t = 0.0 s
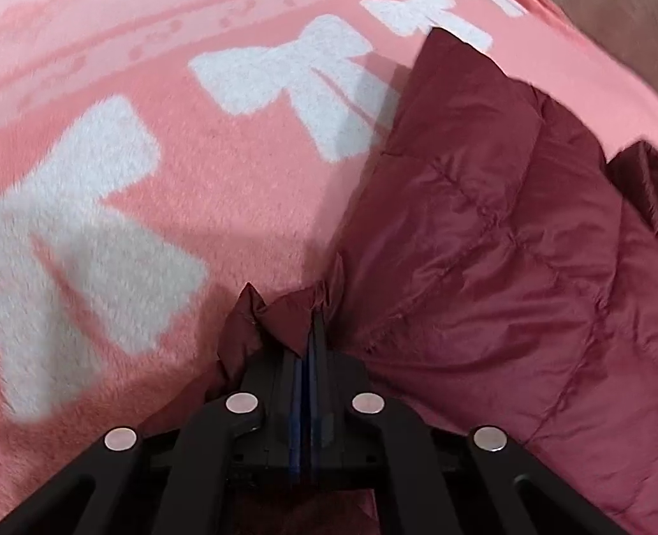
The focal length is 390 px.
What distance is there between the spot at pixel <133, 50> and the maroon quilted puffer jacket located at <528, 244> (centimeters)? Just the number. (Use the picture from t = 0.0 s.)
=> 24.8
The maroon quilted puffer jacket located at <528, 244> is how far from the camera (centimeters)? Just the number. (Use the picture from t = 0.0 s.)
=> 14.1
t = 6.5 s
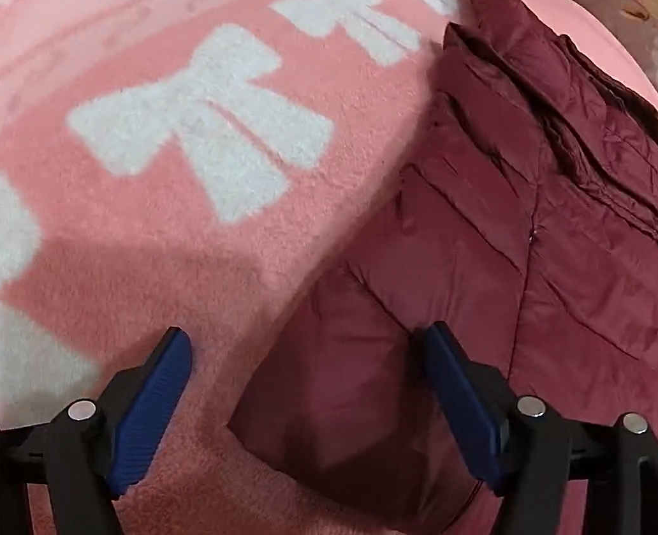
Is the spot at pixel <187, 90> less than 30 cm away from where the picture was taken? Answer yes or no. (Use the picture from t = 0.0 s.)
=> Yes
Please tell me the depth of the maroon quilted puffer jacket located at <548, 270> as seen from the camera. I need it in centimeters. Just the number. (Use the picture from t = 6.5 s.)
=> 16.6
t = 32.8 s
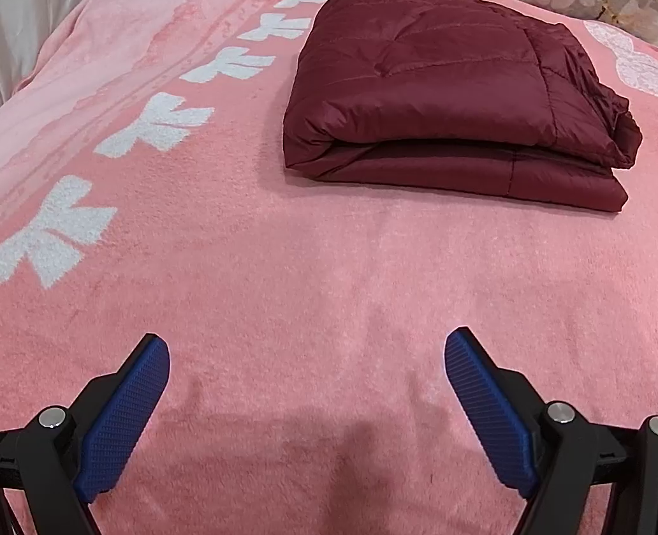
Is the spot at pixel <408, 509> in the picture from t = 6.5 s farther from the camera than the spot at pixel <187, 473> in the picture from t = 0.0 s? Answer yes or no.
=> Yes
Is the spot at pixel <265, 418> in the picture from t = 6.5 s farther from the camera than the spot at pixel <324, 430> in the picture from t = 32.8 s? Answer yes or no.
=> No
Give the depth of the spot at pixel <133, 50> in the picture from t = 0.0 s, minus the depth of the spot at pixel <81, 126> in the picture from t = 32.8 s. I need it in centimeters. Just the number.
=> -14.1
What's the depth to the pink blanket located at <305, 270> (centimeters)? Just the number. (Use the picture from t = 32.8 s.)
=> 21.0
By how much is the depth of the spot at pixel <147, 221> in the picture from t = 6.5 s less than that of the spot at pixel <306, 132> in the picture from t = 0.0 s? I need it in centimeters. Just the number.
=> 7.8
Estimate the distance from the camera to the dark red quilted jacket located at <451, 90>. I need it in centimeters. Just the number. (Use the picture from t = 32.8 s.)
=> 21.0
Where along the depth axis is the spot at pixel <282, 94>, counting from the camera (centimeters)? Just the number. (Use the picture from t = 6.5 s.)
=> 18.1
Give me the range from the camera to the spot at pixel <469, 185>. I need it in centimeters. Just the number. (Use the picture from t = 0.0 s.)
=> 15.0
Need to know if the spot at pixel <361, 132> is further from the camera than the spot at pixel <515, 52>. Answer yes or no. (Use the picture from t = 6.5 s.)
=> No
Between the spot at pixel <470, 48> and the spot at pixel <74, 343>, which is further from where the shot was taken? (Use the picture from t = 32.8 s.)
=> spot at pixel <470, 48>
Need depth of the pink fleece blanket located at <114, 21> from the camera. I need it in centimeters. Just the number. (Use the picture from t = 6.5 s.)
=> 16.2
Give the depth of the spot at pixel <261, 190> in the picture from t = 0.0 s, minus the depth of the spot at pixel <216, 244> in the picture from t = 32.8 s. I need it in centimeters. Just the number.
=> -3.4
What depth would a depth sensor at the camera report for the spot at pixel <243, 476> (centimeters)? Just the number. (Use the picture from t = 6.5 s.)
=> 11.1
